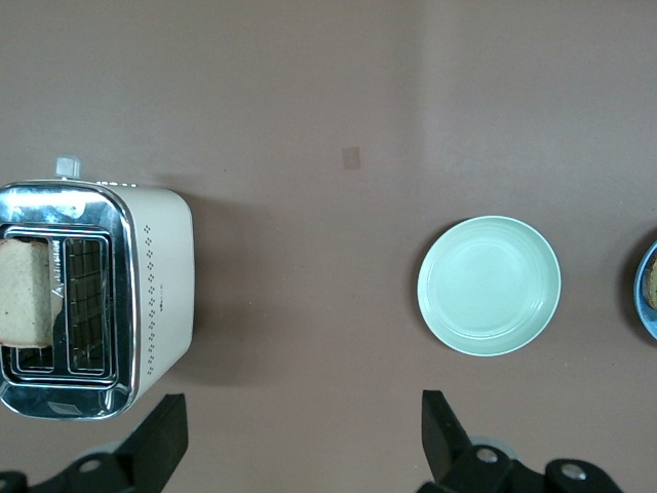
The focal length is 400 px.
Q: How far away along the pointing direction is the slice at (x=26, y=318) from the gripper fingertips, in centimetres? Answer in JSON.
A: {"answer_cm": 22.0}
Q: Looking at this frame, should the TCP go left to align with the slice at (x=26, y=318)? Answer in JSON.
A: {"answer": true}
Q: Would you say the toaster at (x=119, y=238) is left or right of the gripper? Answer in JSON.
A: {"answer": "left"}
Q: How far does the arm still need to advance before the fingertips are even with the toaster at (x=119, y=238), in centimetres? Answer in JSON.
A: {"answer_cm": 22.7}
